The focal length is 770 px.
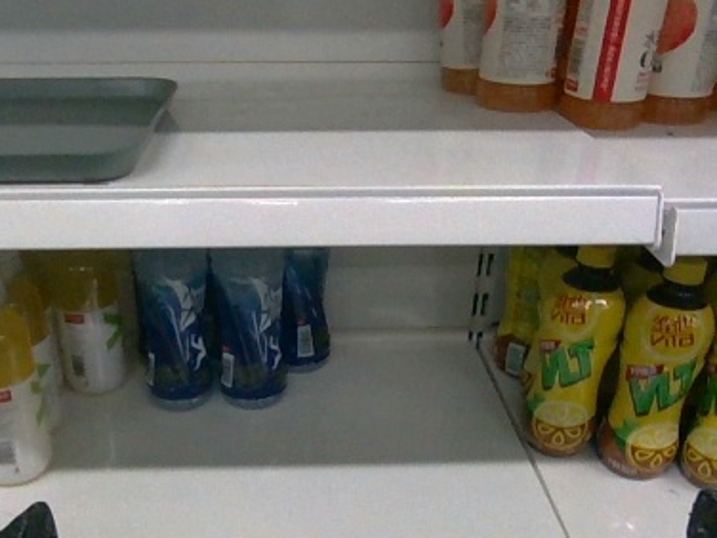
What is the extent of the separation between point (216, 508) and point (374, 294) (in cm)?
35.3

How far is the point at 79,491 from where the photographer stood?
0.651 meters

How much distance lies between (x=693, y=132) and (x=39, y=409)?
23.32 inches

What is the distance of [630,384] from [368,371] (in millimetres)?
295

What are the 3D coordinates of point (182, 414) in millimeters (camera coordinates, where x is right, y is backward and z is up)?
(-183, -770, -152)

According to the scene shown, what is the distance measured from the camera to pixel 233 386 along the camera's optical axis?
2.555 ft

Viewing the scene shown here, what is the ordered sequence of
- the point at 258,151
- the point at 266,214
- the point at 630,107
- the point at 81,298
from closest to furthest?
the point at 266,214 < the point at 258,151 < the point at 630,107 < the point at 81,298

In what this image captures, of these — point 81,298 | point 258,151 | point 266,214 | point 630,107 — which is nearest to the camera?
point 266,214

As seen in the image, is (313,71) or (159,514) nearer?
(159,514)

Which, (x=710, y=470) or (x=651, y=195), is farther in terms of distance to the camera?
(x=710, y=470)

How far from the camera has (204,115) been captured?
2.102 feet

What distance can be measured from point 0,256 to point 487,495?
483mm

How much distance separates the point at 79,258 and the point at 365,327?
0.349 m

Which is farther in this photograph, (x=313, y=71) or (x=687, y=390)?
(x=313, y=71)

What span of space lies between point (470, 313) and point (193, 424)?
36.5 centimetres

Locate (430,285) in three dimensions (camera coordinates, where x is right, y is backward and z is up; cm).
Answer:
(8.3, -91.6, -2.1)

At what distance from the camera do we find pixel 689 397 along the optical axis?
708 mm

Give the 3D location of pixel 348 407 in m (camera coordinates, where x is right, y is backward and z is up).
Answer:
(-0.012, -0.798, -0.147)

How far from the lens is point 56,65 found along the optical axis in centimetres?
76.0

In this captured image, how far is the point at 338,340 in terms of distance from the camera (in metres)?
0.920

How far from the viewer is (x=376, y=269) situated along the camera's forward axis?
0.900 metres

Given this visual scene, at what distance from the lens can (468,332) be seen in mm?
942

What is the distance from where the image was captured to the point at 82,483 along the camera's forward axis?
66.0cm
